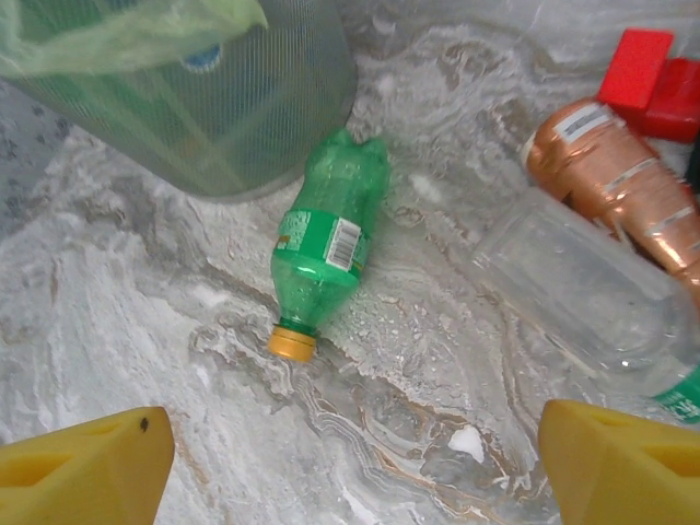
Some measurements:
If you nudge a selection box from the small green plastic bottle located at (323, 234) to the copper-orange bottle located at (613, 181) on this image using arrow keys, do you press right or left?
right
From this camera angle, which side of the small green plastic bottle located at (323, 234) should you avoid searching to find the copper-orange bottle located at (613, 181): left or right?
left
